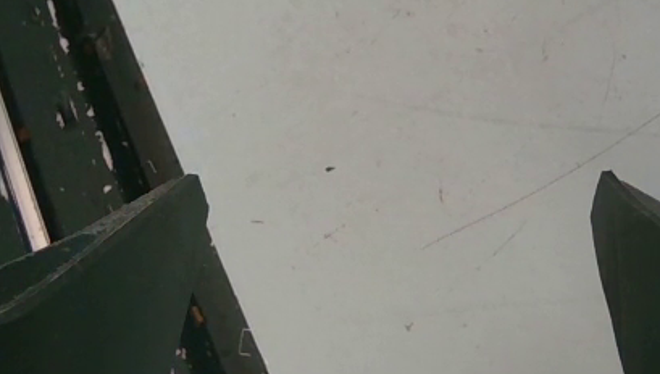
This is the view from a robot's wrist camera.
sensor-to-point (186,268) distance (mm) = 143
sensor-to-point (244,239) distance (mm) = 364
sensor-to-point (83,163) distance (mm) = 397
